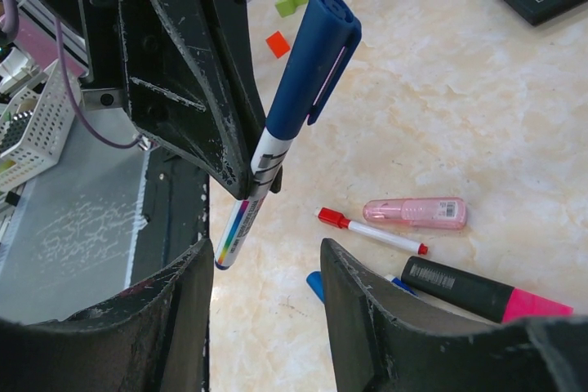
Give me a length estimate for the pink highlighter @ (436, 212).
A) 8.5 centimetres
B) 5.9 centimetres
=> A)
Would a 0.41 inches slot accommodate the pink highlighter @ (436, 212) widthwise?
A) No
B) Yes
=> A)
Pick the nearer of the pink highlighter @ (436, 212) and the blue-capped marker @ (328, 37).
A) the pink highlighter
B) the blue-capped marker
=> B)
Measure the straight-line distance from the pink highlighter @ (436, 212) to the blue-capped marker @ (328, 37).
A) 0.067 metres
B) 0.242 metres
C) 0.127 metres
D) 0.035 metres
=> B)
